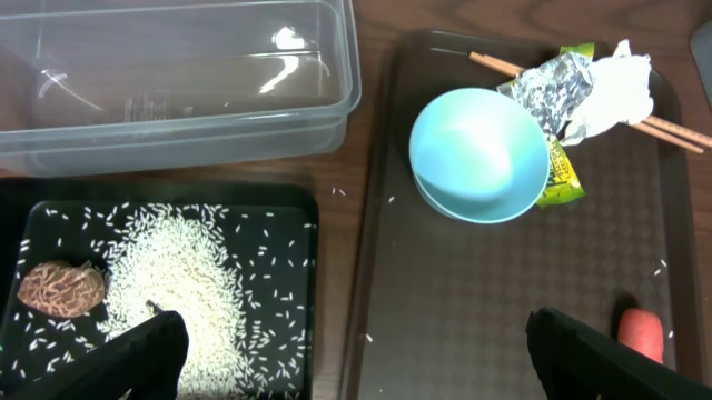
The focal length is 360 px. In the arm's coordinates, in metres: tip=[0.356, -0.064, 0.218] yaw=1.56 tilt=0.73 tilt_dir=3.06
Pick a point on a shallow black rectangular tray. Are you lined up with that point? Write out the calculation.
Shallow black rectangular tray: at (292, 198)
Spot straight below the gripper: (338, 309)
Offset right in the picture: about -0.045 m
Offset up in the picture: about 0.098 m
Picture right, in the arm's axes = (cos(yaw), sin(yaw)) = (cos(1.56), sin(1.56)) = (0.011, 1.000)
Picture up, in the arm's axes = (-sin(yaw), cos(yaw)) = (-1.000, 0.011)
Move = offset right * picture right + offset up * picture up = -0.045 * (0.011, 1.000) + 0.098 * (-1.000, 0.011) = (-0.098, -0.044) m
New position = tip + move = (0.356, -0.064) + (-0.098, -0.044) = (0.258, -0.108) m
Length of the move = sqrt((-0.098)^2 + (-0.044)^2) = 0.107 m
Lined up (within 0.02 m)? 0.107 >= 0.02, so no
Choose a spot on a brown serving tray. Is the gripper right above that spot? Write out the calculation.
Brown serving tray: at (467, 300)
Spot straight below the gripper: (338, 309)
Offset right in the picture: about 0.113 m
Offset up in the picture: about 0.009 m
Picture right, in the arm's axes = (cos(yaw), sin(yaw)) = (cos(1.56), sin(1.56)) = (0.011, 1.000)
Picture up, in the arm's axes = (-sin(yaw), cos(yaw)) = (-1.000, 0.011)
Move = offset right * picture right + offset up * picture up = 0.113 * (0.011, 1.000) + 0.009 * (-1.000, 0.011) = (-0.008, 0.113) m
New position = tip + move = (0.356, -0.064) + (-0.008, 0.113) = (0.348, 0.049) m
Length of the move = sqrt((-0.008)^2 + 0.113^2) = 0.113 m
Lined up (within 0.02 m)? 0.113 >= 0.02, so no
